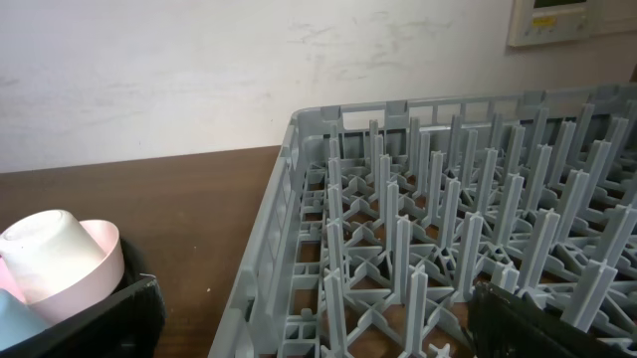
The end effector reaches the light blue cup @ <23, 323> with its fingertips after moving 21 cm to the left, 12 cm down and 9 cm forward.
